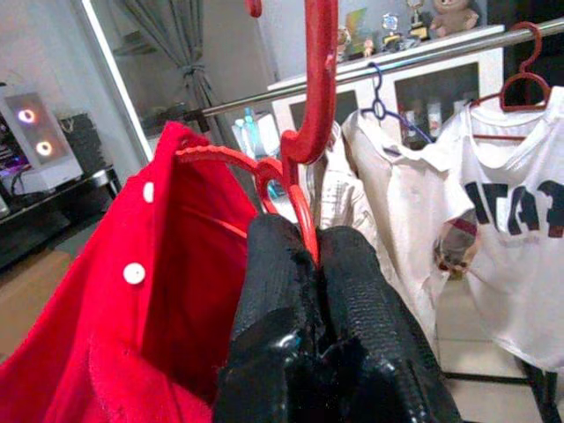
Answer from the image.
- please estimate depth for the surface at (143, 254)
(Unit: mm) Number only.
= 166
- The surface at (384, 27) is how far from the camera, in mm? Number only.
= 1234
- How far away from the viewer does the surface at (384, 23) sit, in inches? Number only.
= 48.4
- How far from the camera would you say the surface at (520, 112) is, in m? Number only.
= 0.603
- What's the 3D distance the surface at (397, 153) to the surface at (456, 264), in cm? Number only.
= 22.3
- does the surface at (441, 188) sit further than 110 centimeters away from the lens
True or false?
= false
